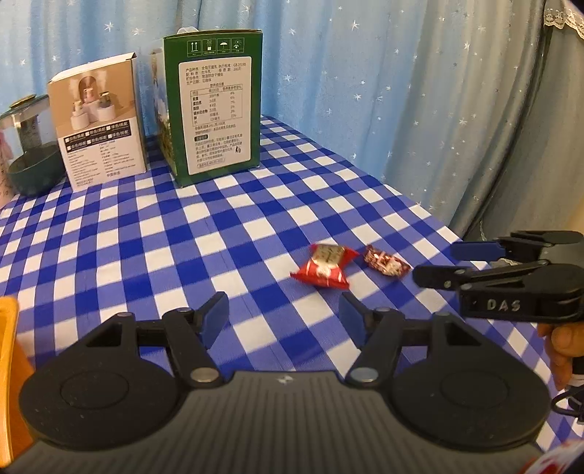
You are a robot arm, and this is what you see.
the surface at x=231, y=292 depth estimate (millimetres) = 236
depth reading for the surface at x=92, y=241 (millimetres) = 259
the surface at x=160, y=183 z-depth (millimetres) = 354
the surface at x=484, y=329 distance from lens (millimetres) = 212
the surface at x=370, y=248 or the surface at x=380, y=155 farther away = surface at x=380, y=155
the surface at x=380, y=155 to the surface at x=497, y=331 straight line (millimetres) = 784
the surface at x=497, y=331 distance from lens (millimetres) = 207
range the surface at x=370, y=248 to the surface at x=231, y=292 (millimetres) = 150
